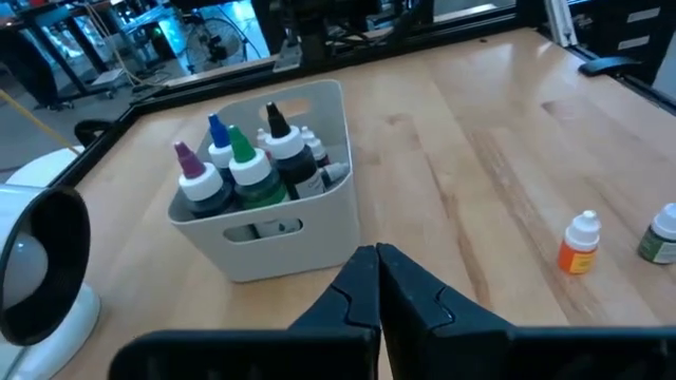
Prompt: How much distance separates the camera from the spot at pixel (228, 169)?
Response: 26.2 cm

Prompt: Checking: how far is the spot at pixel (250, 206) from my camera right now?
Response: 24.7 cm

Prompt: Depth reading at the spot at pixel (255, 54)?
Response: 314.9 cm

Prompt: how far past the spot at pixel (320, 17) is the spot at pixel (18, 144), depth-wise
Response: 266.1 cm

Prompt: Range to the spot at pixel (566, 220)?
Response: 26.5 cm

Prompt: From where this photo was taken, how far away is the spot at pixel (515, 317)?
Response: 21.9 cm

